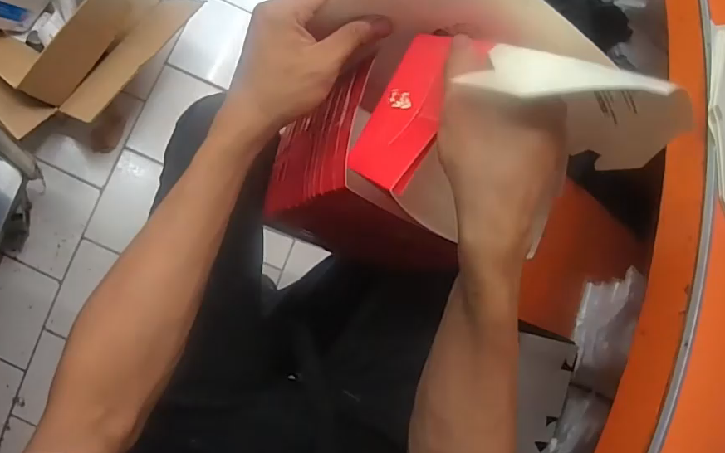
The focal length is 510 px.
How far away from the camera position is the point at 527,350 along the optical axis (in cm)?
103.4

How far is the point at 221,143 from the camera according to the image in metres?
0.321

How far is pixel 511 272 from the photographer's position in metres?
0.292

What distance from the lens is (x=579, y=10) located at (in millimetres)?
1262

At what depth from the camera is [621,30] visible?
1344mm

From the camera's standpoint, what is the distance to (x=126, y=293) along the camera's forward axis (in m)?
0.297

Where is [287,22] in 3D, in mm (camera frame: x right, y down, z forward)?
(-47, -137, 323)

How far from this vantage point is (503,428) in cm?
31.3

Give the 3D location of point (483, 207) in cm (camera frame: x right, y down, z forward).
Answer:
(6.7, -0.9, 27.6)

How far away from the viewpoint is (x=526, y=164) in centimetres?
27.5

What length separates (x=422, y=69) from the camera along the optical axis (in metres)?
0.342

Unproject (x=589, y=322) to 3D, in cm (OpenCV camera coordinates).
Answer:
(54.6, 22.9, 111.6)

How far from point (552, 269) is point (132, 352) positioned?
3.060 feet
